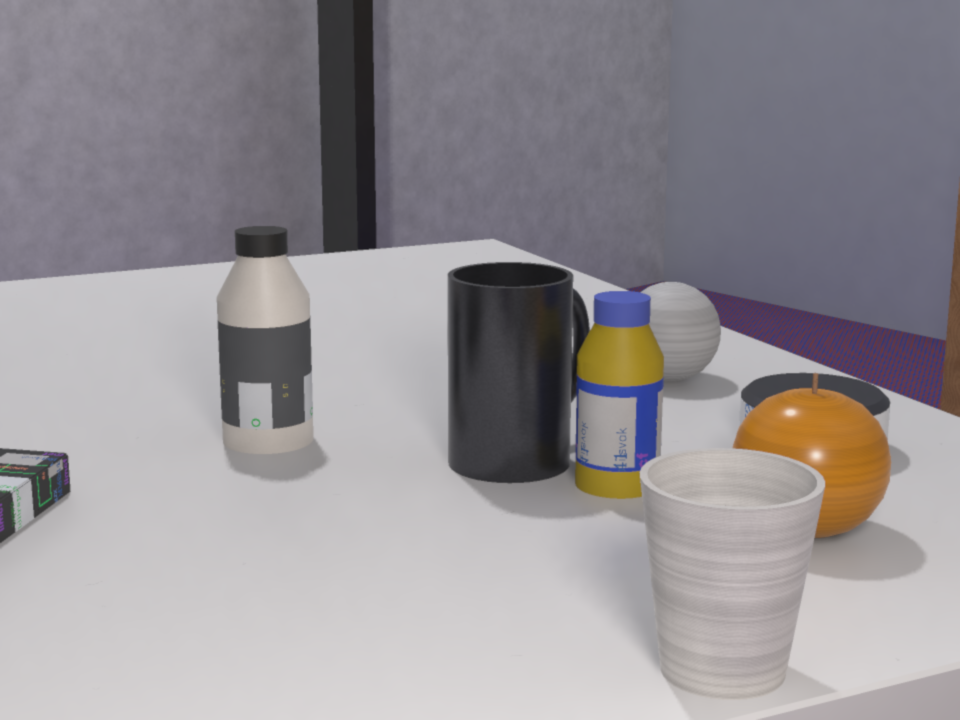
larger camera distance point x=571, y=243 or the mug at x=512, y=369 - point x=571, y=243
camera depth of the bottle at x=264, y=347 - 87 centimetres
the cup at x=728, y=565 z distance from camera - 58 centimetres
